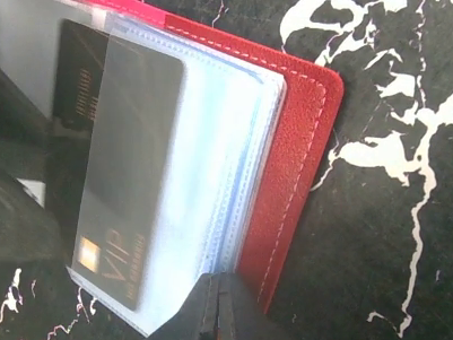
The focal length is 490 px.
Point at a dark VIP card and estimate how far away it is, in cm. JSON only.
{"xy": [116, 79], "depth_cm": 15.1}
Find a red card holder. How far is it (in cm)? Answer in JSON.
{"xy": [313, 84], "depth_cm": 12.5}
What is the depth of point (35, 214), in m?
0.131
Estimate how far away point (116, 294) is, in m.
0.171
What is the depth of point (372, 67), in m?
0.118
